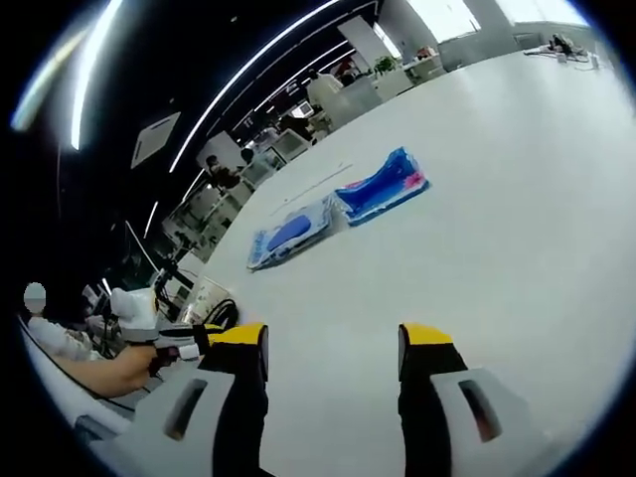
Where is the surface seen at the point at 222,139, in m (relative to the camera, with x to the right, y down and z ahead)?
(-2.993, -2.602, 4.907)

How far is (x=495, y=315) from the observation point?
0.106m

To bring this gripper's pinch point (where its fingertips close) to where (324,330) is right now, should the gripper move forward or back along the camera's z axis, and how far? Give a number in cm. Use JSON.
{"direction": "forward", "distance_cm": 7.3}

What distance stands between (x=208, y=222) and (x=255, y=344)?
5.435 meters

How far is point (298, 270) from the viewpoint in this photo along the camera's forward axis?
310 mm

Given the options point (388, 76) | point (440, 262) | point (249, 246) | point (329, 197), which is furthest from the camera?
point (388, 76)

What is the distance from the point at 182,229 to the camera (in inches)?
176.42

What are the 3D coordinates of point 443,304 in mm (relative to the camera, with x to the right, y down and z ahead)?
(91, 58, 143)

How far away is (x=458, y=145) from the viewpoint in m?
0.266

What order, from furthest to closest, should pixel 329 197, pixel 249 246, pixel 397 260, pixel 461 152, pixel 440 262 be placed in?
pixel 249 246 > pixel 329 197 > pixel 461 152 > pixel 397 260 > pixel 440 262

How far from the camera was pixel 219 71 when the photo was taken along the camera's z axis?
246.5cm

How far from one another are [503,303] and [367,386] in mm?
122

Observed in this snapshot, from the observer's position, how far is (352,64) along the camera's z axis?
4.290 meters

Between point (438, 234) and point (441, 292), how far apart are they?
0.067 metres

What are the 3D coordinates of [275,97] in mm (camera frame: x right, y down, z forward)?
(-907, -2291, 2954)

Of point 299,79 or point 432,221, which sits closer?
point 432,221

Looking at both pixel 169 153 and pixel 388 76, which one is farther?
pixel 169 153

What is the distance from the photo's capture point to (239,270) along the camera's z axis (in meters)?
0.469

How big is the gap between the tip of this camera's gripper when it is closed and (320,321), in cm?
9.7

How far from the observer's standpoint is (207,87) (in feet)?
8.726

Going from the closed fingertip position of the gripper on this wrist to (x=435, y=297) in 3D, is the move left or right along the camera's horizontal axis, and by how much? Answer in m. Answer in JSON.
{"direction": "right", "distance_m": 0.077}

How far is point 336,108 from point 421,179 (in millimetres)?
1546

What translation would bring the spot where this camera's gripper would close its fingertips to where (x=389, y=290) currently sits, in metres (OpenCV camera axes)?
(0.046, 0.000, 0.061)

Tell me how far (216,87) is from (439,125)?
14.180 feet

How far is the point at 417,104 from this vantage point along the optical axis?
531 millimetres

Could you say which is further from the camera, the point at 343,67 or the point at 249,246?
the point at 343,67

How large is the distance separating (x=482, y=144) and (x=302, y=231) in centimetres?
32.8
